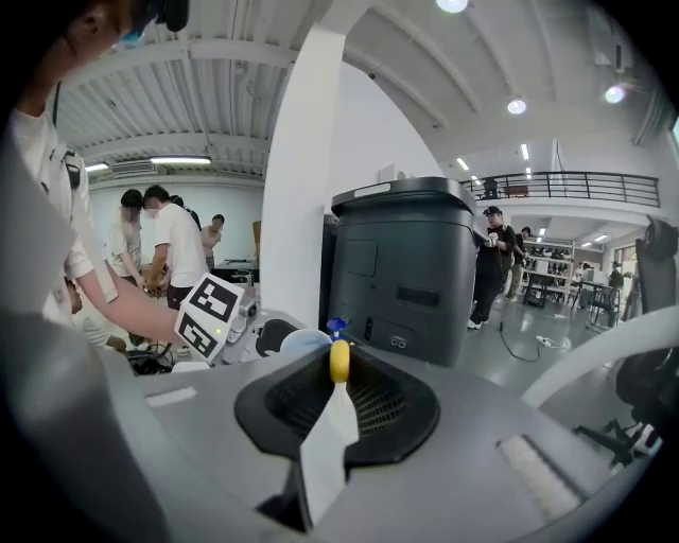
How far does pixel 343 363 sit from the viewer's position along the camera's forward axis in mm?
88

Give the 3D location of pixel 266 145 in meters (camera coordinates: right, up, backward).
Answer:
(-1.243, 1.958, -2.129)

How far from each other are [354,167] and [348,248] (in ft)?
4.74

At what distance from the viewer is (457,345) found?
1.310 ft

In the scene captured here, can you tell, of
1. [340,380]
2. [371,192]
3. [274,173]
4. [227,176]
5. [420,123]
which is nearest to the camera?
[340,380]

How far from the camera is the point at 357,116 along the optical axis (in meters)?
1.51

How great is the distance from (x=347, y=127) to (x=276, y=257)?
1791 millimetres

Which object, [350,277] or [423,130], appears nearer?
[350,277]

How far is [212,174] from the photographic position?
2.54 m

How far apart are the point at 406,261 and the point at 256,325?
1.328ft

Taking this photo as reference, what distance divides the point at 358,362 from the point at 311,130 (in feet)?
2.54

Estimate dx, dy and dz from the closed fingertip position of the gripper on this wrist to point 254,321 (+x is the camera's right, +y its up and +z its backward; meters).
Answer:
(-0.123, -0.031, -0.105)

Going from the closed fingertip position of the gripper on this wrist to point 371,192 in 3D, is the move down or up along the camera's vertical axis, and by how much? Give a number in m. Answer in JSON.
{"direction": "up", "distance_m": 0.267}

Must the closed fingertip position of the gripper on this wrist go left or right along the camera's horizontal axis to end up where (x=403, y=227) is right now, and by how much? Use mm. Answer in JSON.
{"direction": "right", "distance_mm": 189}

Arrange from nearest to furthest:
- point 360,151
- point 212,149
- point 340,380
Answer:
point 340,380 → point 360,151 → point 212,149

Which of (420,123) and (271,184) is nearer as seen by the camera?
(271,184)

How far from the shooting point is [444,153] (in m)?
3.98

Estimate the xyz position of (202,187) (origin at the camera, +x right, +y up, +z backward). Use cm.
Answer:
(-294.1, 162.8, -251.4)

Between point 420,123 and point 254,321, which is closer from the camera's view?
point 254,321

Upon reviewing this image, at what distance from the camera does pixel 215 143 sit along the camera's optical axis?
1.75 metres

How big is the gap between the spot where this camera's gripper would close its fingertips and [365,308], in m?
0.46

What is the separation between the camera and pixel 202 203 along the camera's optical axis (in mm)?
2566

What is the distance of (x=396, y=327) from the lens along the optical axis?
0.46m

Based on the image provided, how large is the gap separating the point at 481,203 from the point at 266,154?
5503mm

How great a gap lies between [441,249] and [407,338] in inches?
10.94

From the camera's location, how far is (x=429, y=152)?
2.35m

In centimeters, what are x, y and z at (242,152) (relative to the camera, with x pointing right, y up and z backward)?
(-182.0, 205.2, -227.3)
